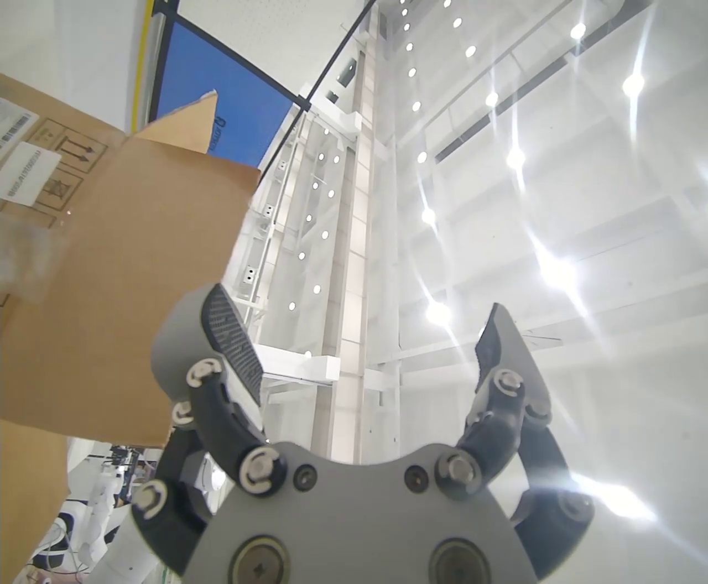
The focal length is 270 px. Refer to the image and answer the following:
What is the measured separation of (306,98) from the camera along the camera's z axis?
2063 millimetres

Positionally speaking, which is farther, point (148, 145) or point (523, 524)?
point (148, 145)

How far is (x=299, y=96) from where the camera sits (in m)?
2.04

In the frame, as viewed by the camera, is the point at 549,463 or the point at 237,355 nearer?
the point at 549,463

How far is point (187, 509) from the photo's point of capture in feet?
0.21

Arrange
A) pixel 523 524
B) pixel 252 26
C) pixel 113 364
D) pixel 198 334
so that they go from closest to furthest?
pixel 523 524 < pixel 198 334 < pixel 113 364 < pixel 252 26

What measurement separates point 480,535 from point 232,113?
9.392 ft

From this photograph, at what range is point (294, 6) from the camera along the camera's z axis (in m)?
1.56

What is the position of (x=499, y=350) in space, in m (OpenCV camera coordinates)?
(0.051, 0.022, 0.098)

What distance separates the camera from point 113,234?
0.605 feet

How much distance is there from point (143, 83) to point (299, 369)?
5361 mm

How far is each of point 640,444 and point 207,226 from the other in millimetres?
4561

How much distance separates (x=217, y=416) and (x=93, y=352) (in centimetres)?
15.6

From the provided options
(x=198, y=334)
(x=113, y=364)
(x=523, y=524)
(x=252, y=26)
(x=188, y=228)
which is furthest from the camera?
(x=252, y=26)

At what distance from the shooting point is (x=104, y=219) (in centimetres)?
18.7

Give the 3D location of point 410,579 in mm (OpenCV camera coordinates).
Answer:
(8, 50, 42)

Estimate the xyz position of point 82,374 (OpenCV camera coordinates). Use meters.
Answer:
(-0.171, 0.051, 0.150)

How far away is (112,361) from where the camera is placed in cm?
15.7

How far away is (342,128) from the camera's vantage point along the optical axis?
717.5 centimetres

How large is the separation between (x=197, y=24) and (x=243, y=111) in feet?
2.02

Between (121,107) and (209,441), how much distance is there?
284.9 cm

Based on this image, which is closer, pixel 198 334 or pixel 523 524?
pixel 523 524

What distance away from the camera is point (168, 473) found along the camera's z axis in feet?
0.23
